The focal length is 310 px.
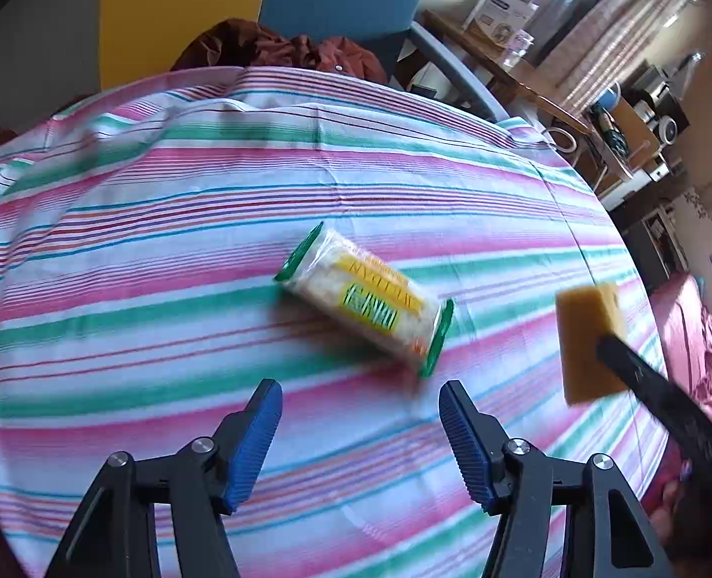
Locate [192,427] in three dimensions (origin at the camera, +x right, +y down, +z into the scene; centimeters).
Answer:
(-8.5, 7.1, 13.1)

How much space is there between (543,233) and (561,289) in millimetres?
72

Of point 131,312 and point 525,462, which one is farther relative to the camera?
point 131,312

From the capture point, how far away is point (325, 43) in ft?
1.140

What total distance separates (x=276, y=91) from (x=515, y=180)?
11.61 inches

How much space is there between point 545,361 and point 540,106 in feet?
2.467

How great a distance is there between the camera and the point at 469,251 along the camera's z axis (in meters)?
0.248

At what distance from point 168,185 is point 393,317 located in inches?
6.93

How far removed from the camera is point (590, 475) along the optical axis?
0.176ft

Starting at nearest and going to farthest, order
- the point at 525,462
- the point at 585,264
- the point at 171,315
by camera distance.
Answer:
the point at 525,462
the point at 171,315
the point at 585,264

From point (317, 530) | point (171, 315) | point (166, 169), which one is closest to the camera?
point (317, 530)

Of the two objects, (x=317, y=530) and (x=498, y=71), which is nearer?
(x=317, y=530)

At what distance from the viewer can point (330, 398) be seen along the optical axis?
0.537 ft

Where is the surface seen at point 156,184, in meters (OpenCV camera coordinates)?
(-0.138, -0.074, 0.172)

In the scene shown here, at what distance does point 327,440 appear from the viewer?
0.153m

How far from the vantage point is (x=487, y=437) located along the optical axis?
77 mm

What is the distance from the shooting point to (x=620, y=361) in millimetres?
122

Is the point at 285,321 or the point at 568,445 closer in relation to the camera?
the point at 285,321

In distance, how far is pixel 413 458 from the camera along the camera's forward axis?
0.163m

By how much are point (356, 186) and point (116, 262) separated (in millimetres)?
182

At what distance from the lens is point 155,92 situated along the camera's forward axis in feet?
0.658

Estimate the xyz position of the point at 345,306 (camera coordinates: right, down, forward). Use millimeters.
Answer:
(-6, 10, 169)

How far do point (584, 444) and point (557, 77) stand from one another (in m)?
1.425
